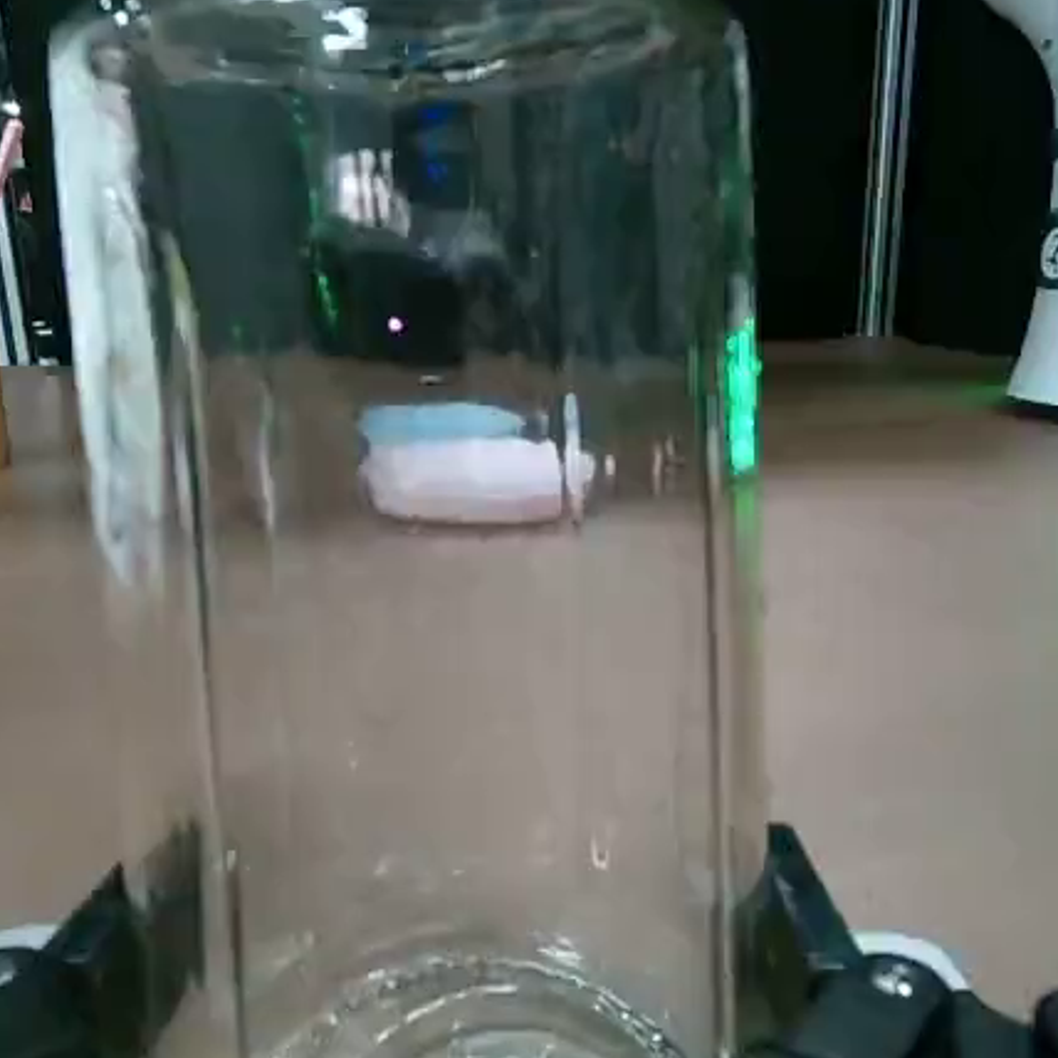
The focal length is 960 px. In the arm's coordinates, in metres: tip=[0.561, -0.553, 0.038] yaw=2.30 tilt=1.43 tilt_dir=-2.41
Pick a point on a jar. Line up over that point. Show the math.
Jar: pixel (409, 181)
Spot straight below the gripper: (492, 1035)
Error right in the image ≈ 0.000 m
Error up in the image ≈ -0.030 m (as if seen from straight overhead; perspective puts the point's pixel above the landing spot)
Image right, in the arm's axes = (cos(yaw), sin(yaw)) = (cos(2.30), sin(2.30)) = (-0.666, 0.746)
Image up, in the arm's axes = (-sin(yaw), cos(yaw)) = (-0.746, -0.666)
Move = error right * image right + error up * image up = 0.000 * (-0.666, 0.746) + (-0.030) * (-0.746, -0.666) = (0.022, 0.020) m
New position = tip + move = (0.561, -0.553) + (0.022, 0.020) = (0.583, -0.533) m
Distance to move = sqrt(0.022^2 + 0.020^2) = 0.030 m
Lined up to begin with (within 0.02 m)? 0.030 >= 0.02, so no
